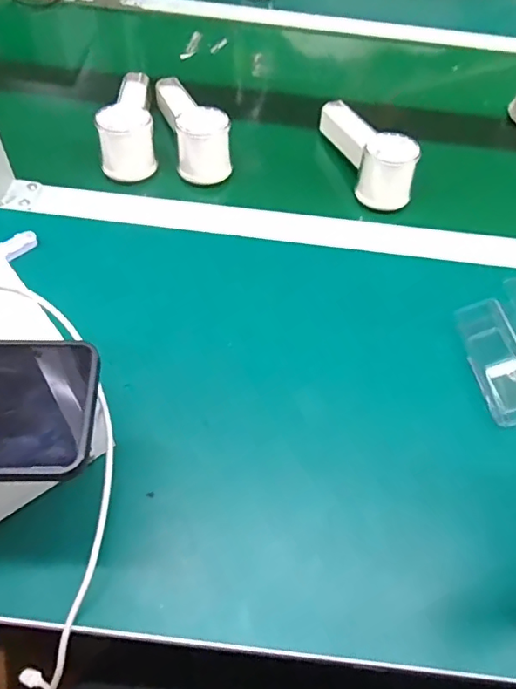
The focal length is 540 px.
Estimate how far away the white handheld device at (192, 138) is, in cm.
58.3
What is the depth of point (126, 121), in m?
0.55
